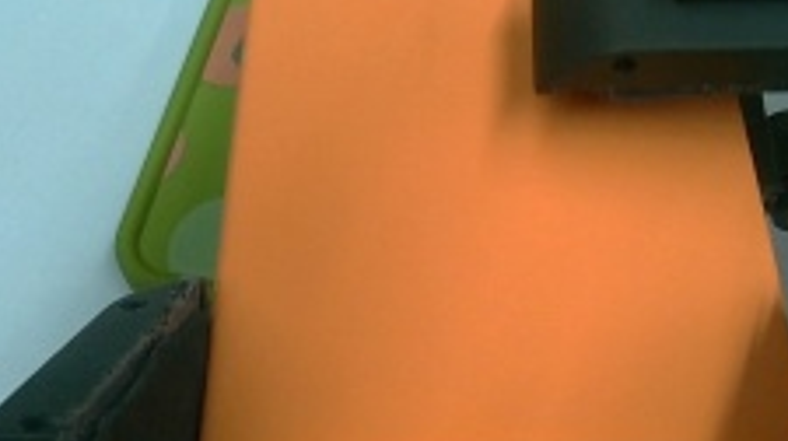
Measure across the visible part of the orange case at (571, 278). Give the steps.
Actual span ≈ 6.5 cm
Edge pixels: (223, 280), (776, 277)
Apparent span = sqrt((776 - 223)^2 + (280 - 277)^2) = 553 px
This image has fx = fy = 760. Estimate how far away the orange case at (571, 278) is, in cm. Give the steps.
Distance from the camera = focal length * actual span / apparent span = 760 * 6.5 / 553 = 8.9 cm
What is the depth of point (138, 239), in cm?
19.6
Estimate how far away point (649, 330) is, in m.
0.086
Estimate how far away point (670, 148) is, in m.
0.096
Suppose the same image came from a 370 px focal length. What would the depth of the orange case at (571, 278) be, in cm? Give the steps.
Distance from the camera = focal length * actual span / apparent span = 370 * 6.5 / 553 = 4.3 cm
